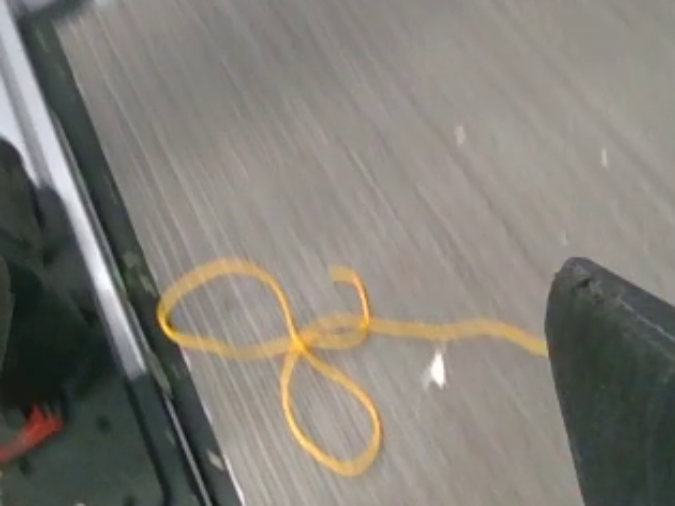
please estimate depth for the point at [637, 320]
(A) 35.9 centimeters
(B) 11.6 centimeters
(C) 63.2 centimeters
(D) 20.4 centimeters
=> (B) 11.6 centimeters
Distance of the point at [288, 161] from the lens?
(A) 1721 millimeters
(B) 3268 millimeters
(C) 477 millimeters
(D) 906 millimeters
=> (C) 477 millimeters
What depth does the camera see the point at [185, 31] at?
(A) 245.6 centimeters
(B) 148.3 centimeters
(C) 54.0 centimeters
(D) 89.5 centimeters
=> (C) 54.0 centimeters
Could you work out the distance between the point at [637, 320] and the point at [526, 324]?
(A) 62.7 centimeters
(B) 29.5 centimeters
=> (B) 29.5 centimeters
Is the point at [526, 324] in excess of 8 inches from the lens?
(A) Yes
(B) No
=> (A) Yes
